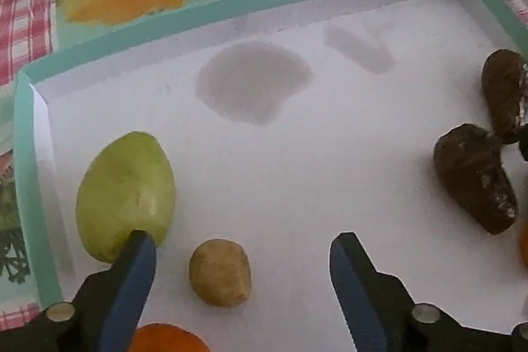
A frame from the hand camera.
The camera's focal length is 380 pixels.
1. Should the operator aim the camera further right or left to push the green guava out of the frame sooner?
Right
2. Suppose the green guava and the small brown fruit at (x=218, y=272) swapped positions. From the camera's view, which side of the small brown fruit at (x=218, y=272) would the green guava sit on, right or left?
Right
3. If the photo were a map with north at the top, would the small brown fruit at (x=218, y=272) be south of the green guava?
Yes
